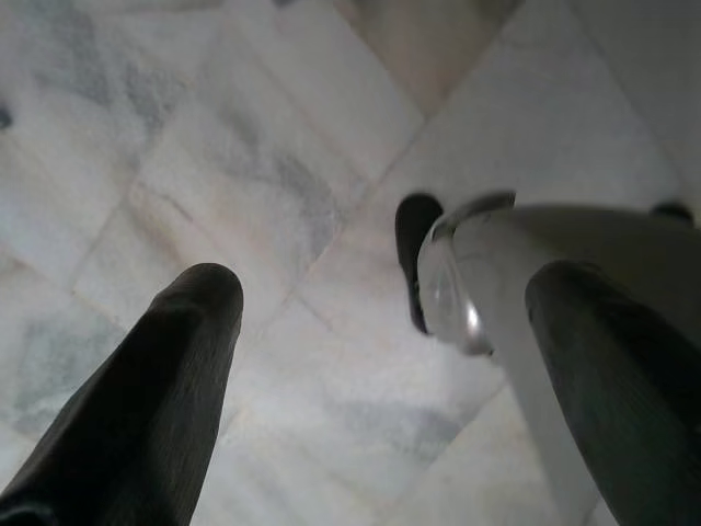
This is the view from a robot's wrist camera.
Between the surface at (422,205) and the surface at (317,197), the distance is 13.9 cm.
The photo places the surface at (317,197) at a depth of 59.4 cm.
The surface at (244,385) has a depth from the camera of 64.5 cm.
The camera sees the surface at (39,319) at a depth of 65.0 cm.
